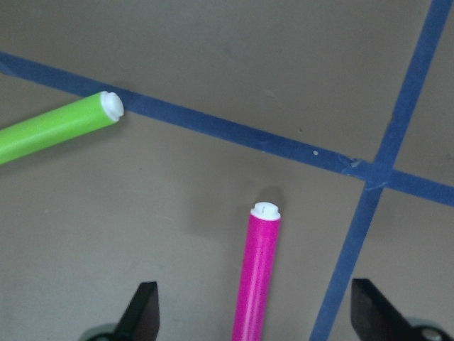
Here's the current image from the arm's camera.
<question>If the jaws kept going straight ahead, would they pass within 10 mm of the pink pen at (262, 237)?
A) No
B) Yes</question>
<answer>A) No</answer>
